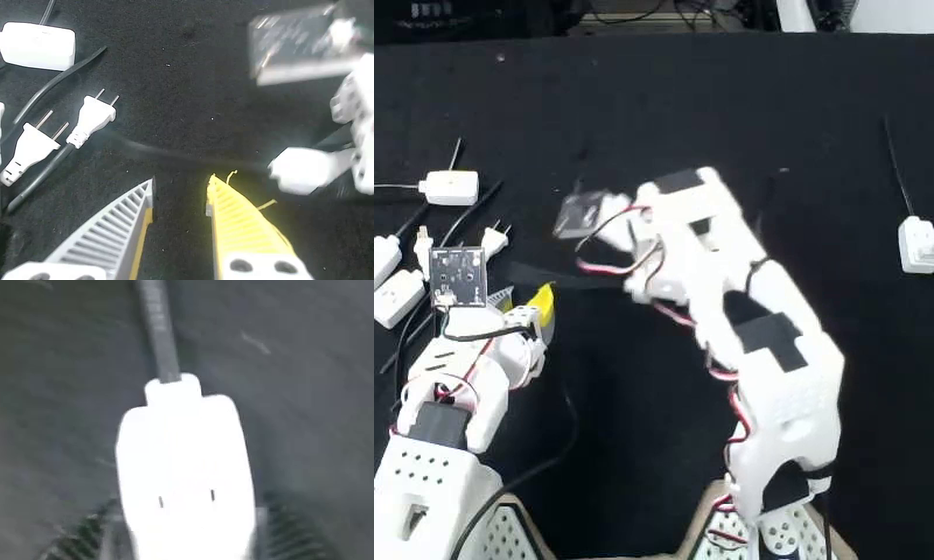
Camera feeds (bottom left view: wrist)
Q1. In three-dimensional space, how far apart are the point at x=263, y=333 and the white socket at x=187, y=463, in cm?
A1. Somewhere around 3.5 centimetres.

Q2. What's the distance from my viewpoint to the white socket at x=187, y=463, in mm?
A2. I'd say 104 millimetres.

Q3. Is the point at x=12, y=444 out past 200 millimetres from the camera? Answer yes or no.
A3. No.

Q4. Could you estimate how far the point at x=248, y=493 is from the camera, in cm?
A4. The depth is 10.6 centimetres.

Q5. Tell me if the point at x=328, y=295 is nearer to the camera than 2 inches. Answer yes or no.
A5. No.

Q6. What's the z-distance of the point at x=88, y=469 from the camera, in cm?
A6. It's 12.1 centimetres away.

